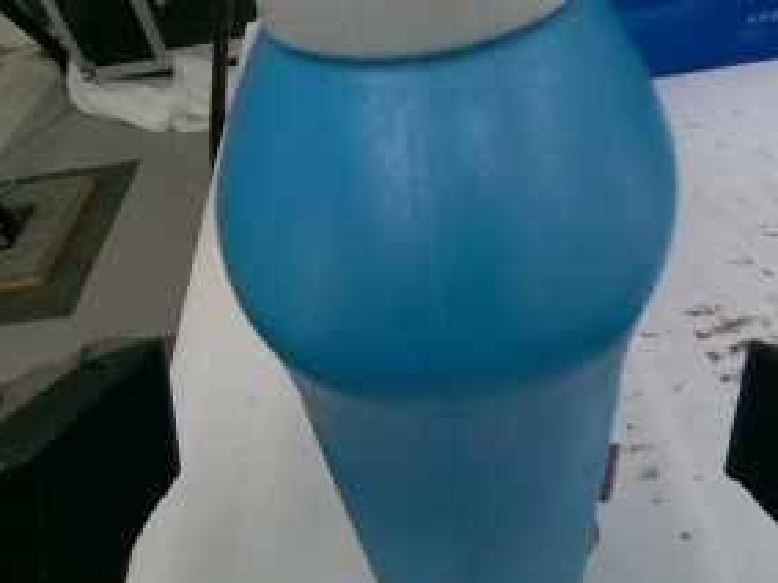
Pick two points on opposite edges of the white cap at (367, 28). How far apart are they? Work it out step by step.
Actual span ≈ 2.3 cm
Endpoints: (268, 28), (518, 28)
Apparent span = 518 − 268 = 250 px
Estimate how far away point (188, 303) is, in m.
0.30
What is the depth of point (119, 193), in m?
1.60
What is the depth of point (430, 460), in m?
0.07
